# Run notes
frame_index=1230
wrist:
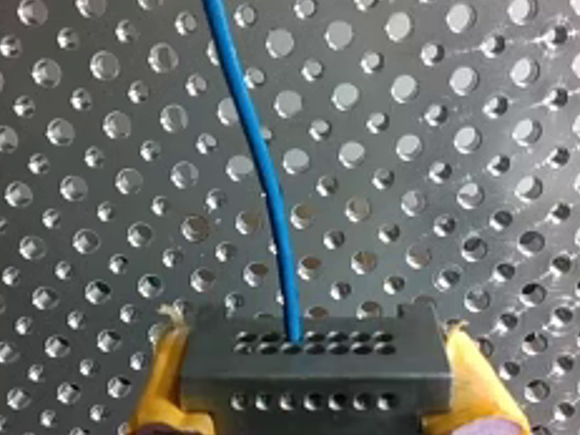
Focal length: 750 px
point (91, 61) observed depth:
26.0 cm
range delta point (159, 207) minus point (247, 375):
16.3 cm
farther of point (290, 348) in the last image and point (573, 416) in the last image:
Point (573, 416) in the last image
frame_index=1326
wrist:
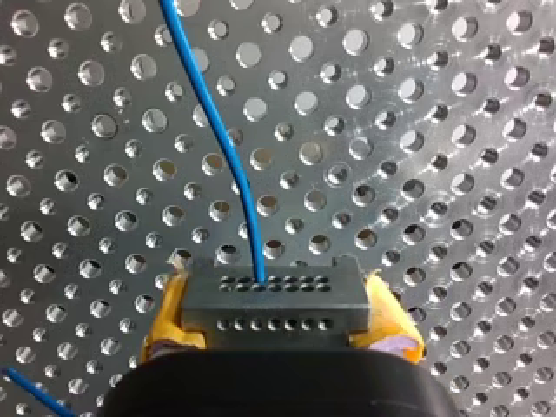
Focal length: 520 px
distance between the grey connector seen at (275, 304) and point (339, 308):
1.4 cm
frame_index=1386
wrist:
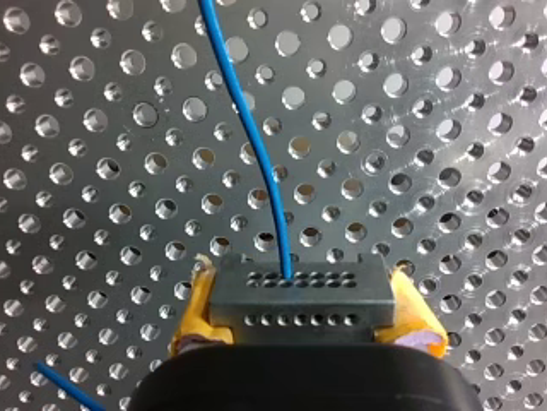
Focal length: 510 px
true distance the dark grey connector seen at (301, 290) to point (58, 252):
15.4 cm
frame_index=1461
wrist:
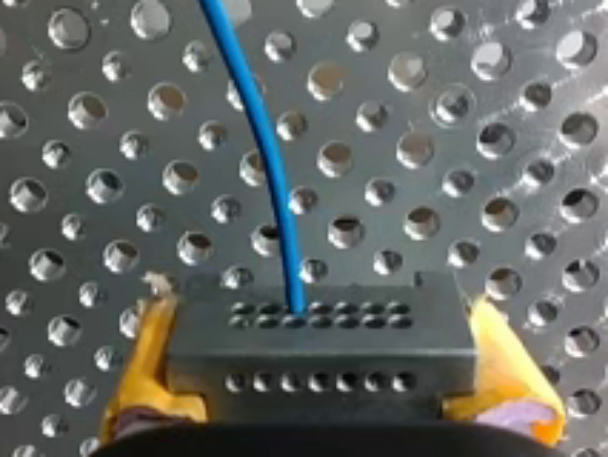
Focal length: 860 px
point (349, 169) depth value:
21.9 cm
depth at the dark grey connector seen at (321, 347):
11.6 cm
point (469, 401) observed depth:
11.6 cm
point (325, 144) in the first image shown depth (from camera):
26.5 cm
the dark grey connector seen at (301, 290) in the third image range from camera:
11.6 cm
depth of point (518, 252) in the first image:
27.3 cm
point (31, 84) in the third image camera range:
20.8 cm
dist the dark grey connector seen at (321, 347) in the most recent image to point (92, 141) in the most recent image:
12.1 cm
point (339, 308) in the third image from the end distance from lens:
11.3 cm
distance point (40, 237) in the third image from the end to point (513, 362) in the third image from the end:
22.2 cm
